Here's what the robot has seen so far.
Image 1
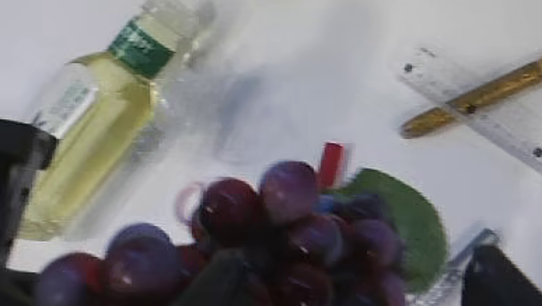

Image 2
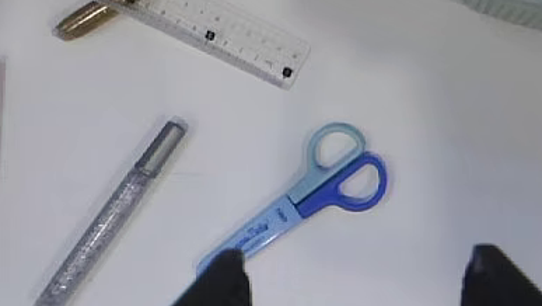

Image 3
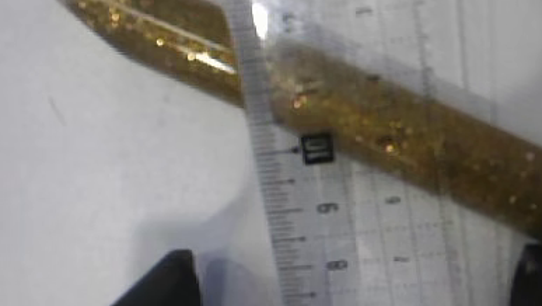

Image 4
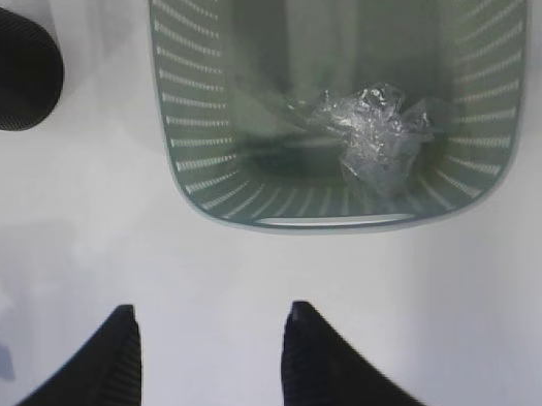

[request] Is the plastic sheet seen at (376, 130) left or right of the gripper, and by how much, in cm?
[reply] right by 8.5
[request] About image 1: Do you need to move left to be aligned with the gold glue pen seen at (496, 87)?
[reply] No.
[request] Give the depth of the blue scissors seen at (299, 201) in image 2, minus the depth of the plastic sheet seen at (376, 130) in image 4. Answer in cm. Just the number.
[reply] 14.3
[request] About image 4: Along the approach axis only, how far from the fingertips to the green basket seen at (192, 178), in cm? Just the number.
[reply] 13.7
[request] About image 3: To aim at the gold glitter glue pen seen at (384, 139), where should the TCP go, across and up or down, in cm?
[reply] right by 0.5; up by 2.6
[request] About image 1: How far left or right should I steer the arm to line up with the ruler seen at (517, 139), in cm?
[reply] right by 10.8
